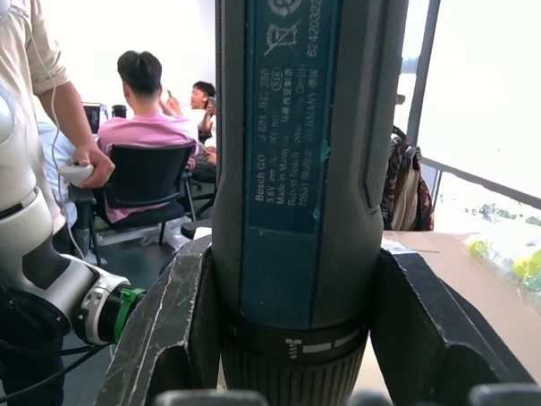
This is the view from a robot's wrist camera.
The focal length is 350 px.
Is the spot at pixel <230, 49> further away from the camera than the spot at pixel <32, 283>?
Answer:
nope
Depth of the spot at pixel <282, 345> from the viewer?
Answer:
3.0 in
Work out how far the spot at pixel <1, 245> is from the spot at pixel <282, 345>.
Answer:
11.0 in
Please tell me whether the spot at pixel <286, 358> or the spot at pixel <526, 275> is farther from the camera.
Answer:
the spot at pixel <526, 275>
What's the camera's distance to the spot at pixel <1, 245>?
Answer:
10.3 in
What's the camera depth reading for the spot at pixel <120, 315>?
Answer:
12.5 in
